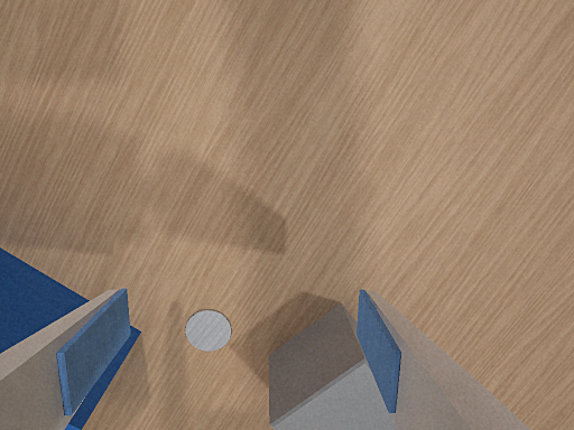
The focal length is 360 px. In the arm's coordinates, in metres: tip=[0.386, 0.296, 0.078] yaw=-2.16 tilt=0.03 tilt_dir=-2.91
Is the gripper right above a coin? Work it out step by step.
Coin: pixel (209, 329)
Spot straight below the gripper: (251, 254)
Gap right in the picture ≈ -0.023 m
Gap up in the picture ≈ -0.042 m
Picture right, in the arm's axes = (cos(yaw), sin(yaw)) = (cos(-2.16), sin(-2.16)) = (-0.556, -0.831)
Picture up, in the arm's axes = (-sin(yaw), cos(yaw)) = (0.831, -0.556)
Move = gap right · picture right + gap up · picture up = -0.023 · (-0.556, -0.831) + (-0.042) · (0.831, -0.556) = (-0.022, 0.042) m
Goal = tip + move = (0.386, 0.296) + (-0.022, 0.042) = (0.364, 0.338) m
Distance to move = √((-0.022)² + 0.042²) = 0.047 m
Lined up (within 0.02 m)? 0.047 ≥ 0.02, so no
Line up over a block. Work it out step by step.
Block: pixel (325, 380)
Spot straight below the gripper: (251, 254)
Gap right in the picture ≈ 0.032 m
Gap up in the picture ≈ -0.040 m
Picture right, in the arm's axes = (cos(yaw), sin(yaw)) = (cos(-2.16), sin(-2.16)) = (-0.556, -0.831)
Picture up, in the arm's axes = (-sin(yaw), cos(yaw)) = (0.831, -0.556)
Move = gap right · picture right + gap up · picture up = 0.032 · (-0.556, -0.831) + (-0.040) · (0.831, -0.556) = (-0.051, -0.004) m
Goal = tip + move = (0.386, 0.296) + (-0.051, -0.004) = (0.335, 0.292) m
Distance to move = √((-0.051)² + (-0.004)²) = 0.051 m
Lined up before the move (within 0.02 m)? 0.051 ≥ 0.02, so no
